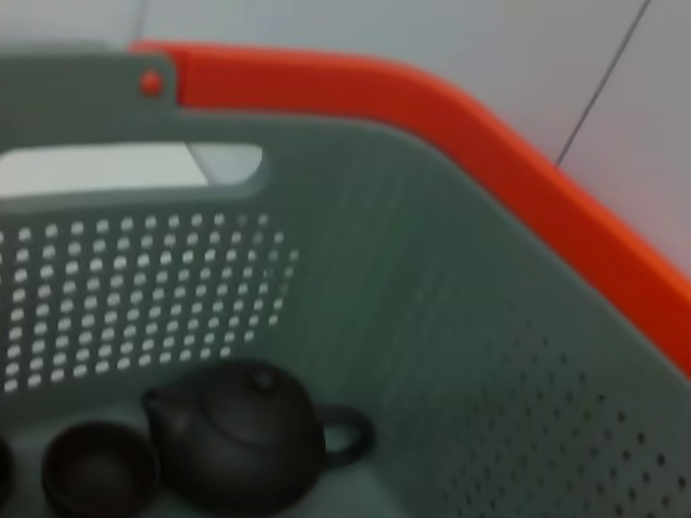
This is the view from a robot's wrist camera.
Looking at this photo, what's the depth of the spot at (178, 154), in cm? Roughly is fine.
59 centimeters
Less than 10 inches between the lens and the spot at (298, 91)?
No
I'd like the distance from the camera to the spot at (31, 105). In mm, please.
297 millimeters
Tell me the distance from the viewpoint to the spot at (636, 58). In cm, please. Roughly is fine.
34 centimeters
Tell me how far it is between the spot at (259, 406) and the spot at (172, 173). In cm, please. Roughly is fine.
23 centimeters
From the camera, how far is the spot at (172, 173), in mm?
570 millimeters
